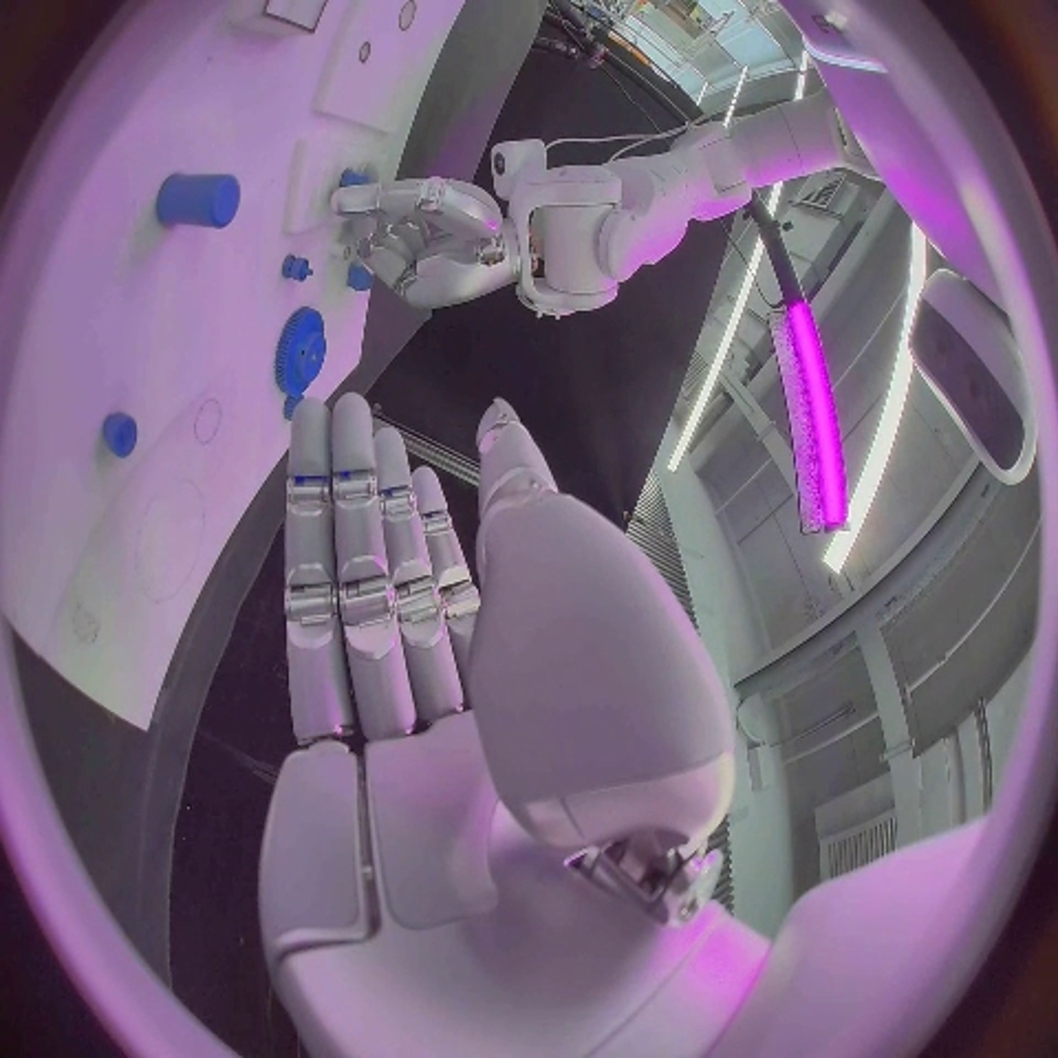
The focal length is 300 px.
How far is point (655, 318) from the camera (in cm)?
108.1
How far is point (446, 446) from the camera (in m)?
1.095
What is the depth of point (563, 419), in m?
1.189
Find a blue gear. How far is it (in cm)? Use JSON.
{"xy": [303, 347], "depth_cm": 18.8}
